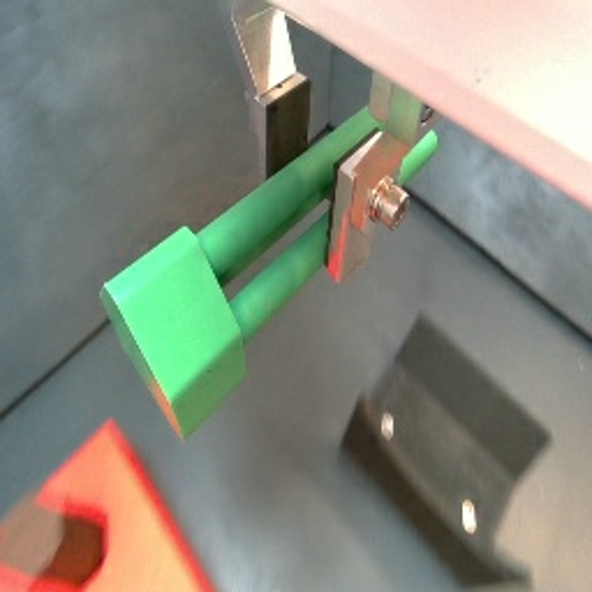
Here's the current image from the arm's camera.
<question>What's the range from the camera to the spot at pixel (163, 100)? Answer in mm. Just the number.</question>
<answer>343</answer>
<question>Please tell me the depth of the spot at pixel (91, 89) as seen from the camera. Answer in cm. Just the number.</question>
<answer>31.0</answer>
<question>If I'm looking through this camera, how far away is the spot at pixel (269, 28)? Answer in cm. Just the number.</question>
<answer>13.0</answer>
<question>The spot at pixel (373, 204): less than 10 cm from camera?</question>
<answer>no</answer>
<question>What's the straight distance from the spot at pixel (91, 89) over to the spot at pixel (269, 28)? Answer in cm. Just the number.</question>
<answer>25.1</answer>
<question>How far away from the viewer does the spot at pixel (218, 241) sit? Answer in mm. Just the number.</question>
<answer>120</answer>
